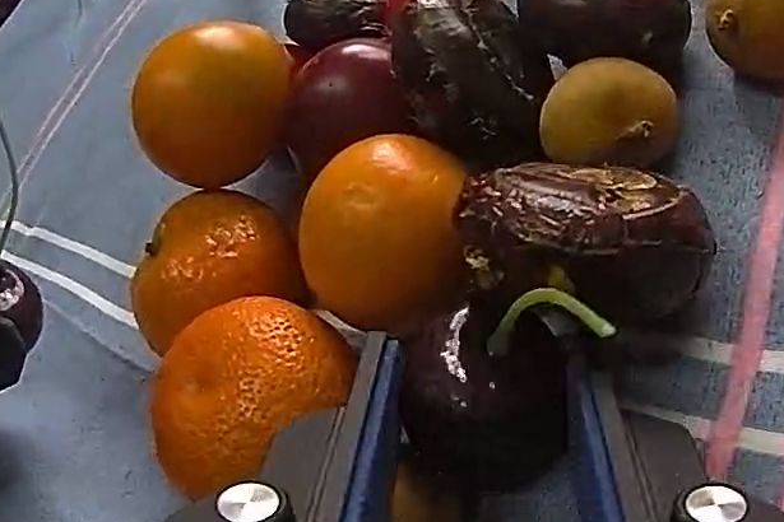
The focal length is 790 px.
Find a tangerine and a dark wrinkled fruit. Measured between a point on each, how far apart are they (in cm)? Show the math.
Tangerine: pixel (213, 82), depth ≈ 16.5 cm
Dark wrinkled fruit: pixel (624, 237), depth ≈ 11.4 cm
Gap in the image plane ≈ 8.5 cm
Depth gap = 16.5 - 11.4 = 5.1 cm
Straight-line distance = √(gap in the image plane² + depth gap²) = √(8.5² + 5.1²) = 9.9 cm
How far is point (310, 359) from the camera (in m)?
0.132
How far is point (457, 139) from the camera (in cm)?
15.2
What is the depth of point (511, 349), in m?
0.117
